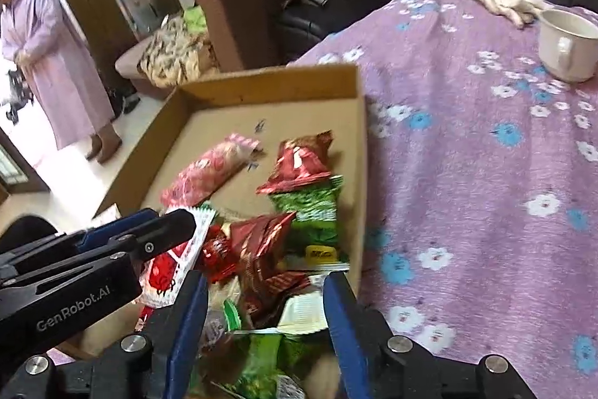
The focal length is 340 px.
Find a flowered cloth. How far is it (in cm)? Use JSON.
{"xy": [536, 227], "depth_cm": 17.0}
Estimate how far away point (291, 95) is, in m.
0.340
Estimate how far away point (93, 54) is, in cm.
248.4
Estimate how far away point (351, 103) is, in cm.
31.6
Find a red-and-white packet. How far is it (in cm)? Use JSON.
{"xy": [203, 176], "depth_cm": 27.2}
